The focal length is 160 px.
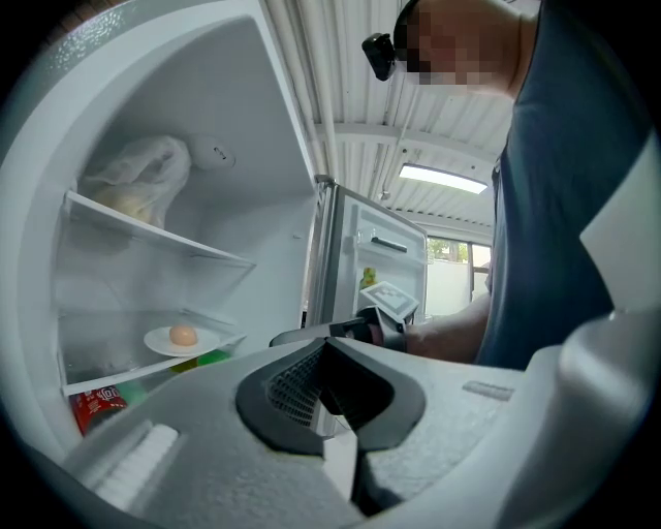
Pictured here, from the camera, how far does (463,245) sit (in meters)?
2.99

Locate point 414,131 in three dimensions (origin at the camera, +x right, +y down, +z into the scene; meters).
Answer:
(0.911, -1.416, 1.253)

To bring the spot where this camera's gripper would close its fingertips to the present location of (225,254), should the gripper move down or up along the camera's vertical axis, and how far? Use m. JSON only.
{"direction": "up", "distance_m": 0.072}

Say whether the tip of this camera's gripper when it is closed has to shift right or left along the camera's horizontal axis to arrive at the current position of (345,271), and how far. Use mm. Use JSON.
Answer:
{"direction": "right", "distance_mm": 33}

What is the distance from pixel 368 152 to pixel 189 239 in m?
2.11

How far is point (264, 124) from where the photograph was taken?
0.20 meters

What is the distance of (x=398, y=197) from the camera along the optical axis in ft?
8.38

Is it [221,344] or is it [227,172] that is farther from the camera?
[227,172]

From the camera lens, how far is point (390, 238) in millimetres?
517

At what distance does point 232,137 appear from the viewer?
22.1 cm

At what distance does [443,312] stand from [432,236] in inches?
66.74

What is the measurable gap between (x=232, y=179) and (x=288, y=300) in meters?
0.36

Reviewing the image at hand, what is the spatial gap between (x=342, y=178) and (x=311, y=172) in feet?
7.42

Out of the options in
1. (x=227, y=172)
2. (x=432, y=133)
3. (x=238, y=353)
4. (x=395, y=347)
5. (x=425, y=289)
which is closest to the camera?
(x=395, y=347)

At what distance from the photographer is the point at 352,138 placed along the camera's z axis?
1.37m

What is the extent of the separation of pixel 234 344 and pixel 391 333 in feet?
1.44

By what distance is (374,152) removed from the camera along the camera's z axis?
1.71 metres

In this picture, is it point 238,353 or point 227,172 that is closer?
point 227,172

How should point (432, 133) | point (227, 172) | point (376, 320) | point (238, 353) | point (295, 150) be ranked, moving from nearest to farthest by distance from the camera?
1. point (376, 320)
2. point (295, 150)
3. point (227, 172)
4. point (238, 353)
5. point (432, 133)

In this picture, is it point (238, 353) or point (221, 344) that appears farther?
point (238, 353)

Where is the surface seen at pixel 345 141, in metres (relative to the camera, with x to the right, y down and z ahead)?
(0.169, -1.313, 1.415)

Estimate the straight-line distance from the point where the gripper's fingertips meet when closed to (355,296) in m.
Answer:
0.28

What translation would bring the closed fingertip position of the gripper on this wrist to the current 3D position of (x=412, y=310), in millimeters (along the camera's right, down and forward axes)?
(98, 7, 72)

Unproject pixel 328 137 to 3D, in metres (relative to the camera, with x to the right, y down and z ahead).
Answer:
(-0.007, -1.180, 1.232)

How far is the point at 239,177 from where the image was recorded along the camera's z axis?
0.34 m

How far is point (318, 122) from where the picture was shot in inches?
49.46

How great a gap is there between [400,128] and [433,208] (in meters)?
1.91
